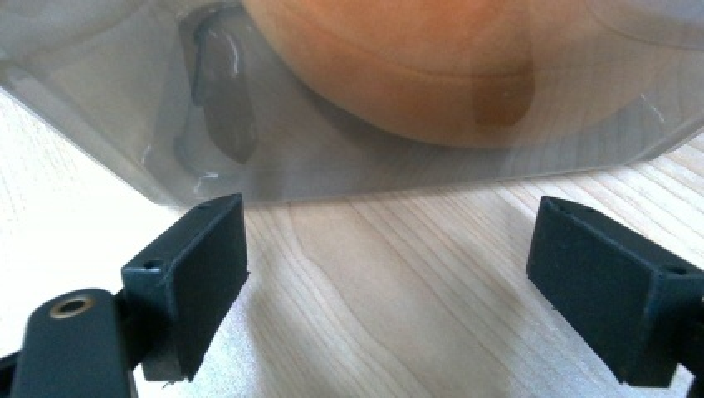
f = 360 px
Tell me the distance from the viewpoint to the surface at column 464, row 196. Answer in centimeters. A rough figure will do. The photo places the surface at column 464, row 196 at a depth of 12 centimetres.
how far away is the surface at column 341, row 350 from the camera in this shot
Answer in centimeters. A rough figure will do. The photo places the surface at column 341, row 350 at a depth of 10 centimetres.
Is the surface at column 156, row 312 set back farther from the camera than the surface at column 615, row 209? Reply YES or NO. NO
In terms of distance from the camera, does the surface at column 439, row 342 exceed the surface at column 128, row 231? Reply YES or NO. NO
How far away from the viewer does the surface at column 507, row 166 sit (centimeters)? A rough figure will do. The camera is separated from the surface at column 507, row 166 by 10 centimetres.
